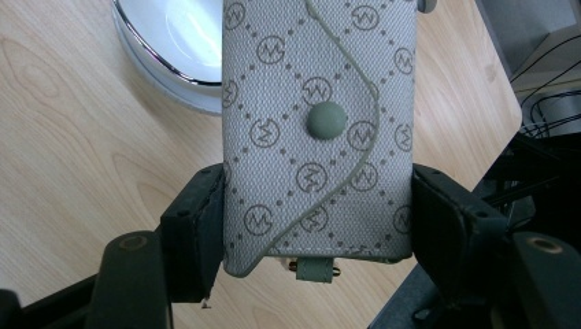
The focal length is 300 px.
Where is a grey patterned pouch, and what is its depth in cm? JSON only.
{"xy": [318, 124], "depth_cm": 8.0}
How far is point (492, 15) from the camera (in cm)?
130.5
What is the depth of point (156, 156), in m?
0.235
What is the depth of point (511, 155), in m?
1.146
